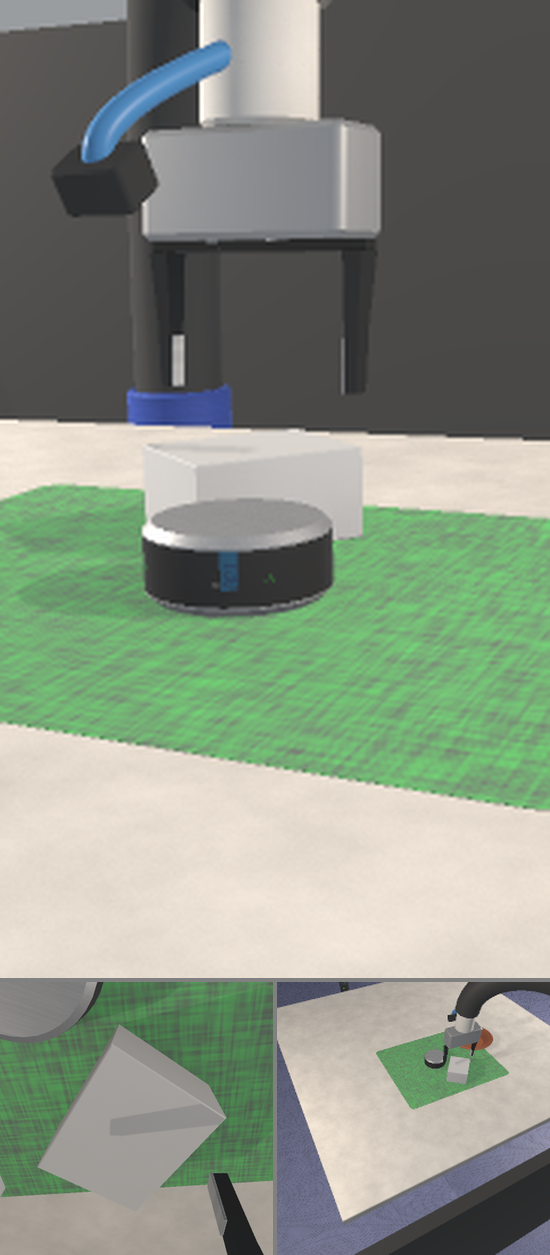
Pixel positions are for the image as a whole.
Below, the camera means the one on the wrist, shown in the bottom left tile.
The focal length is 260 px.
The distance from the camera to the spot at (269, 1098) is 18.8 centimeters.
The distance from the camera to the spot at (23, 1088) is 18.9 centimeters.
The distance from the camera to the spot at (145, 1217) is 25.7 centimeters.
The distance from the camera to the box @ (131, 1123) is 14.5 centimeters.
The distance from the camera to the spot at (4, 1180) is 23.5 centimeters.
